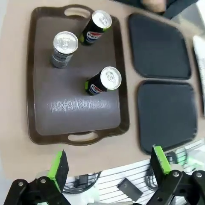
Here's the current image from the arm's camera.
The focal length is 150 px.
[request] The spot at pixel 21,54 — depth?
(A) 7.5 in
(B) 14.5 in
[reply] B
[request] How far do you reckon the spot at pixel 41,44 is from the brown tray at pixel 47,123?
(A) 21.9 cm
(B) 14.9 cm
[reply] A
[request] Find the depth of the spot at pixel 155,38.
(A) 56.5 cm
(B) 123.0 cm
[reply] A
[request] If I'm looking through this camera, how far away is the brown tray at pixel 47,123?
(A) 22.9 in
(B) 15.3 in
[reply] B
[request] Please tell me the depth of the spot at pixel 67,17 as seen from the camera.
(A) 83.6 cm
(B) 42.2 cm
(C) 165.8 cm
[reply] B
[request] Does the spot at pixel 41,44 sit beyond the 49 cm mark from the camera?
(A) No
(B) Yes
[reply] A
